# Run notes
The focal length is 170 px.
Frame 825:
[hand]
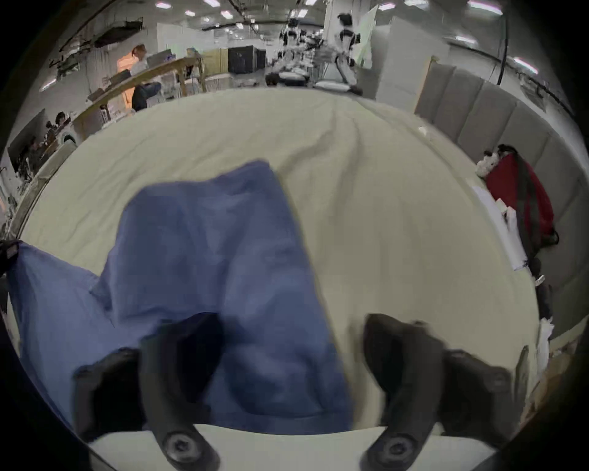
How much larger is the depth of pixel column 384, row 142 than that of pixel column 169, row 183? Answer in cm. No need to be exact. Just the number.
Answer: 12
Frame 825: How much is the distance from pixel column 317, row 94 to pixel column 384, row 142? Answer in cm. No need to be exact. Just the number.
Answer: 38
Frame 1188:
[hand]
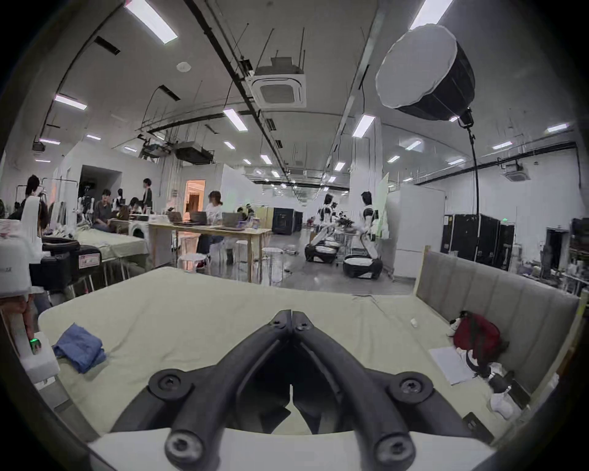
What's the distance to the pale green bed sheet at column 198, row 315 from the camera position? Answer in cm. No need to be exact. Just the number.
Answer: 67
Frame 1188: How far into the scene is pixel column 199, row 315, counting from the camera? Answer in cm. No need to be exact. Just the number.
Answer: 67
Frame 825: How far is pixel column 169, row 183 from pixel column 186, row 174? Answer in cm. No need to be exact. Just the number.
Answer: 2
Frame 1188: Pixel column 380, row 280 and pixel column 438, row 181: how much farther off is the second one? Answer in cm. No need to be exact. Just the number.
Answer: 338
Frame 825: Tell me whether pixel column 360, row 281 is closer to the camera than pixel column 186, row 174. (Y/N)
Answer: Y
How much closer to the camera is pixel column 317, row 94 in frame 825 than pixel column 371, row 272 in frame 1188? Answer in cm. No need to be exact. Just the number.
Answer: 231
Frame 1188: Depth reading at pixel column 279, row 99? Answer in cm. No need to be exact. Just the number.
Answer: 272
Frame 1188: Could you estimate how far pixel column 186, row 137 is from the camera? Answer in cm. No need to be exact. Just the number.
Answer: 612
